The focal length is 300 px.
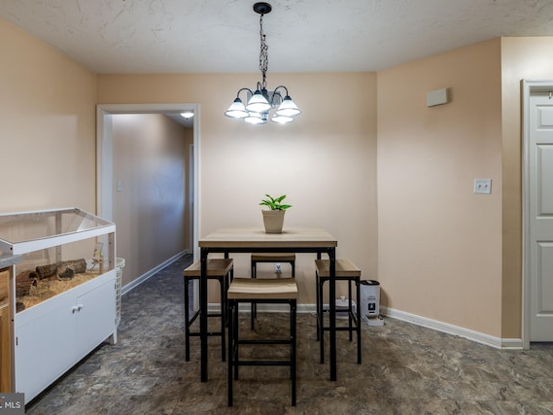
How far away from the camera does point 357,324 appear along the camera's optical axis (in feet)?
7.19

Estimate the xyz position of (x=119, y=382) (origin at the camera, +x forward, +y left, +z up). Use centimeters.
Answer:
(199, 105, -116)

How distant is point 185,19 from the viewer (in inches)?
87.4

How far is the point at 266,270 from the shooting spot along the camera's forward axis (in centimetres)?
326

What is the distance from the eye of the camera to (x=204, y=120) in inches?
127

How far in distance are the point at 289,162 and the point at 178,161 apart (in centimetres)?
330

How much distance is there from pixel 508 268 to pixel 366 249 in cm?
118

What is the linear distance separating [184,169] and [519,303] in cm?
555

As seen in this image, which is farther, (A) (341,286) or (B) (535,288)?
(A) (341,286)

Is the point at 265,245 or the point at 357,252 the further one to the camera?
the point at 357,252

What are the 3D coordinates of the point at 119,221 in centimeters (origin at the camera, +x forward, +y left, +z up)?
(369, 195, -17)

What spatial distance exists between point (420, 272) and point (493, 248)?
65 centimetres

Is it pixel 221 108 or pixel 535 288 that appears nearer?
pixel 535 288

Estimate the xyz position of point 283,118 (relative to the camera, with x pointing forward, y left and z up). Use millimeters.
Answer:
(2301, -50, 679)

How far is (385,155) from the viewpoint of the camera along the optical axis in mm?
3158

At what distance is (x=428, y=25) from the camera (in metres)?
2.34

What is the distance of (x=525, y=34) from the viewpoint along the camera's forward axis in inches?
96.6

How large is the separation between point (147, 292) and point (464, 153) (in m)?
3.81

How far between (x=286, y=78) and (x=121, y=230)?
2690 millimetres

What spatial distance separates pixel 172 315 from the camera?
311 centimetres

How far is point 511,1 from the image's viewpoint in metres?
2.07
